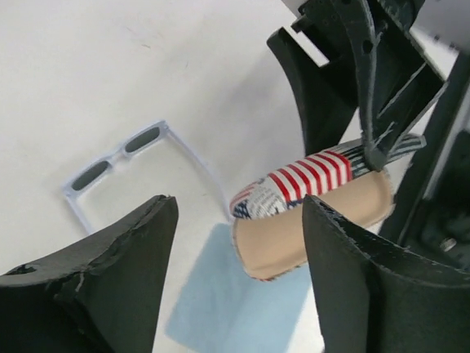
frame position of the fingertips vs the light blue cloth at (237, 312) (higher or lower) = higher
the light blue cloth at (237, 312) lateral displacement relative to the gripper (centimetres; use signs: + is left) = 0.7
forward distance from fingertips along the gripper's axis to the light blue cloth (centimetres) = 4.9
